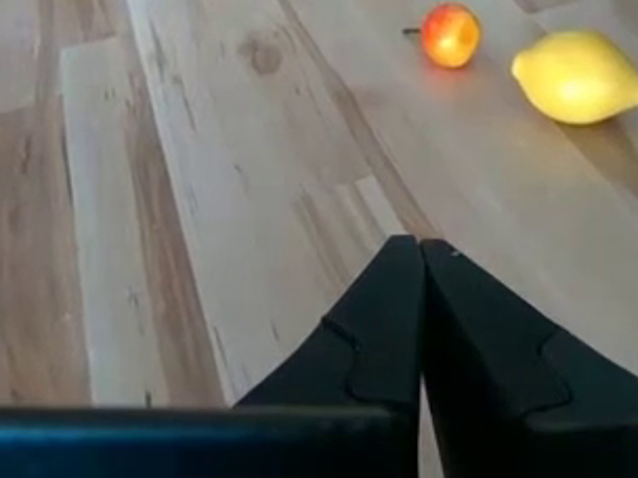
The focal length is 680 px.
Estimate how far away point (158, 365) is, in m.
0.25
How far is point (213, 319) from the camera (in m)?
0.26
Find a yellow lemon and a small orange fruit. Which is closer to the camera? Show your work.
Yellow lemon: at (582, 82), depth ≈ 31.0 cm
Small orange fruit: at (450, 30), depth ≈ 35.5 cm
Depths: 31.0 < 35.5
Closer to the camera: yellow lemon
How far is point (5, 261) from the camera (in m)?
0.29
